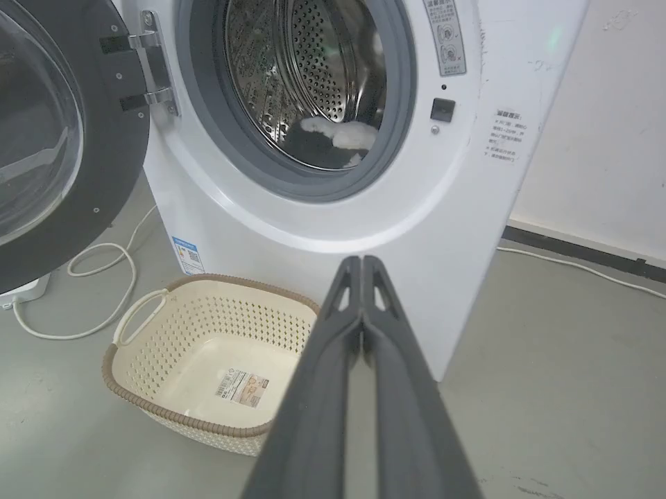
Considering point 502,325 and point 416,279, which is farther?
point 502,325

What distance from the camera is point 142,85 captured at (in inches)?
18.69

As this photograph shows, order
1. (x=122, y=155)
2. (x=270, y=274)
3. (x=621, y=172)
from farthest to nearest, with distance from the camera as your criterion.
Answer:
(x=621, y=172), (x=270, y=274), (x=122, y=155)

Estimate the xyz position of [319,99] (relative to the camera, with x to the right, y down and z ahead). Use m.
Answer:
(-0.033, -0.362, 0.814)

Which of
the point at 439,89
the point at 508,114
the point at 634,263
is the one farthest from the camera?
the point at 634,263

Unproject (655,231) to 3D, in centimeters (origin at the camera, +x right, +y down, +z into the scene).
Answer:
(76.1, -4.2, 73.7)

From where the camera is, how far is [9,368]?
2.122 feet

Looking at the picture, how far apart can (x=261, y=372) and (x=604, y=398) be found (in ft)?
2.080

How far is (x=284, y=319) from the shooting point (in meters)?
0.621

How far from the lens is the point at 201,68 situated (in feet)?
1.575

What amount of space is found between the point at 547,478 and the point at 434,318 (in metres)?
0.310

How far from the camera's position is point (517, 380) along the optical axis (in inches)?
24.33

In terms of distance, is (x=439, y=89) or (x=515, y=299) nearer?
(x=439, y=89)

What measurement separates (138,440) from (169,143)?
481 mm

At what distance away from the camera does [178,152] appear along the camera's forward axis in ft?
1.864

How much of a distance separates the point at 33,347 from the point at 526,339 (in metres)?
0.998

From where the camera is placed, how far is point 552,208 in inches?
32.70

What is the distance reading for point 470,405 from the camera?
586mm

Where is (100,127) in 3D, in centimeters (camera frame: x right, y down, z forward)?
(-30.3, -15.9, 45.0)

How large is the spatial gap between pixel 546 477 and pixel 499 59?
1.939 ft

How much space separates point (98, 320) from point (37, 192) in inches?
16.11

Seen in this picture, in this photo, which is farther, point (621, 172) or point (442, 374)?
point (621, 172)

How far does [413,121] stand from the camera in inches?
14.45
